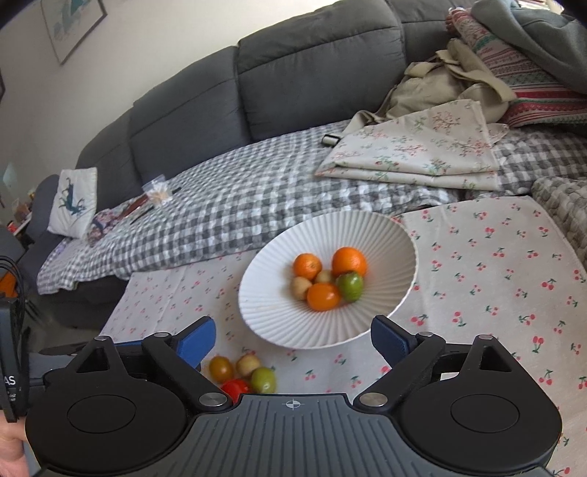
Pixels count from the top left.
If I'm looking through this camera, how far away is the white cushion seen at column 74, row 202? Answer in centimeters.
Measured from the camera, the white cushion seen at column 74, row 202 is 105.7 centimeters away.
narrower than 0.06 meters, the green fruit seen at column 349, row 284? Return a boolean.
true
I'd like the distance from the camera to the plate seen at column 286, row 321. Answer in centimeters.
The plate seen at column 286, row 321 lies at roughly 29.8 centimeters from the camera.
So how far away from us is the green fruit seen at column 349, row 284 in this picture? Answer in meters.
Measured from the camera, the green fruit seen at column 349, row 284 is 0.285 meters away.
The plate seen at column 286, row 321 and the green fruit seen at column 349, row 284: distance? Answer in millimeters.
The distance from the plate seen at column 286, row 321 to the green fruit seen at column 349, row 284 is 81 millimeters.
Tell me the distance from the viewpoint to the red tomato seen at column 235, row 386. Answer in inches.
The camera is separated from the red tomato seen at column 235, row 386 by 9.8 inches.
